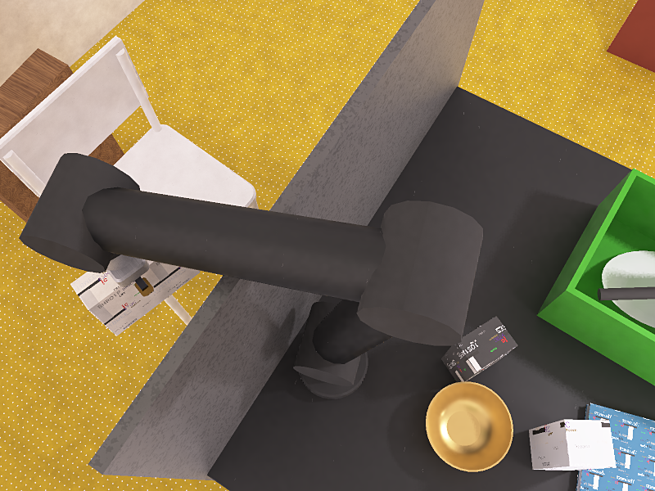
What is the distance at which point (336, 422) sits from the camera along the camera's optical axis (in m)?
1.165

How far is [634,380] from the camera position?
1188mm

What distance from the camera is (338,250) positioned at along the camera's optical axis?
0.608 m

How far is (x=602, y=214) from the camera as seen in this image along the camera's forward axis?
3.933ft

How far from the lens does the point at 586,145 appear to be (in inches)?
93.47

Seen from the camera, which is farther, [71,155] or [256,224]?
[71,155]

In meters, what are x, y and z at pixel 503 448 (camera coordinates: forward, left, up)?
(1.102, -0.321, -0.372)

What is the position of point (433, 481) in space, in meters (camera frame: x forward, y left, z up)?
(1.123, -0.198, -0.441)

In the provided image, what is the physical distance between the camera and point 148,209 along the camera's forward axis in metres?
0.688

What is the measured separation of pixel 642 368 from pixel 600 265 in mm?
229

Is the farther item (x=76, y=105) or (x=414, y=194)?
(x=76, y=105)

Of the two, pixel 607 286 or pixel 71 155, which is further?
pixel 607 286

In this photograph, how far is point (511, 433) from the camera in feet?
3.604

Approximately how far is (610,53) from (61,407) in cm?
254.0

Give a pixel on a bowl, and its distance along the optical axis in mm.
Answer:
[469,426], 1155 mm

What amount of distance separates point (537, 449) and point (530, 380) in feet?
0.460

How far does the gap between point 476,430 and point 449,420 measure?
2.16 inches

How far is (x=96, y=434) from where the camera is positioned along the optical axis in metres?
1.987
